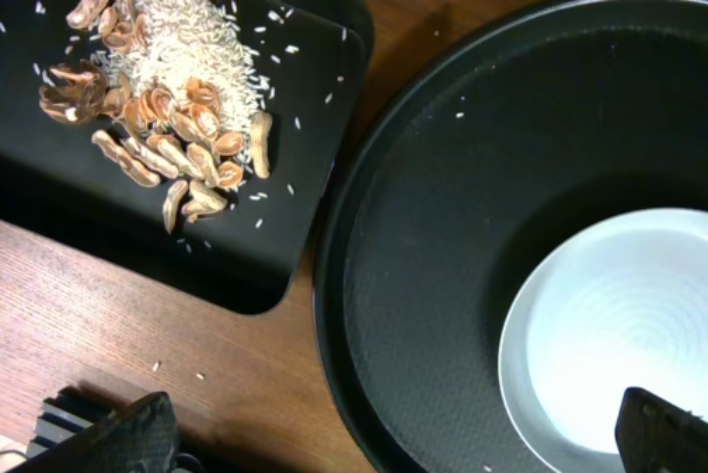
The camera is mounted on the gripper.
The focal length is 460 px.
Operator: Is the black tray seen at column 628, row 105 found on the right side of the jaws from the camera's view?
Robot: Yes.
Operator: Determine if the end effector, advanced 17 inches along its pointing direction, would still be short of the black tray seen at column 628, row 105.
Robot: No.
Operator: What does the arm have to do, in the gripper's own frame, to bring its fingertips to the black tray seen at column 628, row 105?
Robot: Right: 5.3 inches, then up: 1.3 inches, then forward: 8.2 inches.
